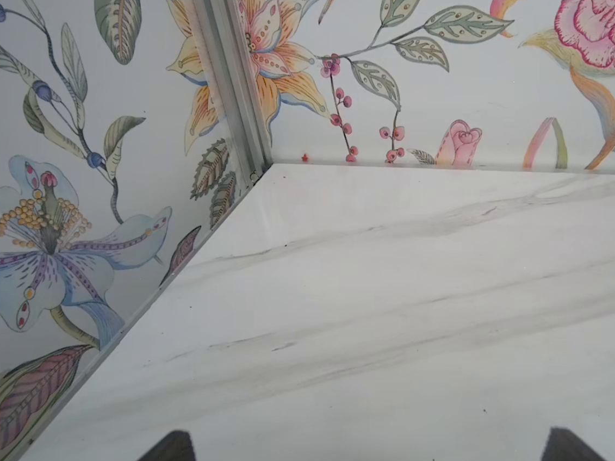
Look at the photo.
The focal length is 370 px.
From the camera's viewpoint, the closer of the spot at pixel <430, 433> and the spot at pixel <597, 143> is the spot at pixel <430, 433>.
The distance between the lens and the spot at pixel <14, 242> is 295 millimeters.
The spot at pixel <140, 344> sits 284 millimeters from the camera.
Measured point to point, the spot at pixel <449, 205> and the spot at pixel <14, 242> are 350 millimeters apart.
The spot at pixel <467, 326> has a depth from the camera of 235 millimeters.
